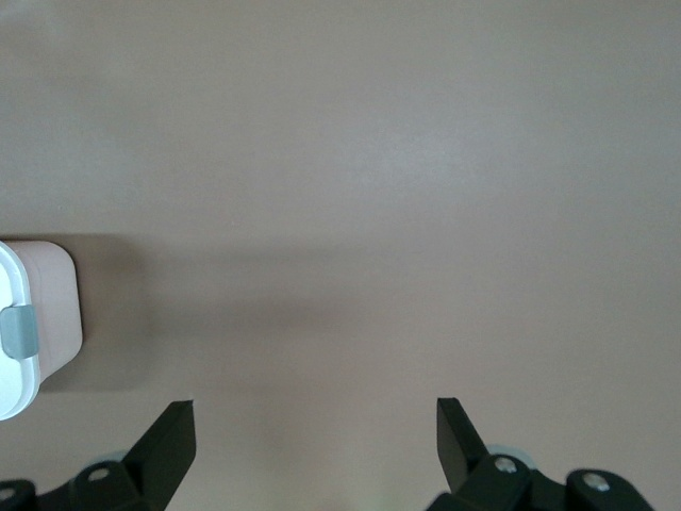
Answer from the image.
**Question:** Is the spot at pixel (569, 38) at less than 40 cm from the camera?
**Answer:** No

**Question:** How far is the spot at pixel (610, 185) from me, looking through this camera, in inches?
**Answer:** About 23.4 in

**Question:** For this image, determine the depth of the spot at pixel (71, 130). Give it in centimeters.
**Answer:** About 60.6 cm

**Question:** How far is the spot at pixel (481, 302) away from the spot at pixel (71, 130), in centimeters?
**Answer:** About 66.6 cm

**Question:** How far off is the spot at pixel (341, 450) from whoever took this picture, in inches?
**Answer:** About 26.4 in

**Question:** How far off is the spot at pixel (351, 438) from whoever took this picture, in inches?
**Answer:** About 26.2 in

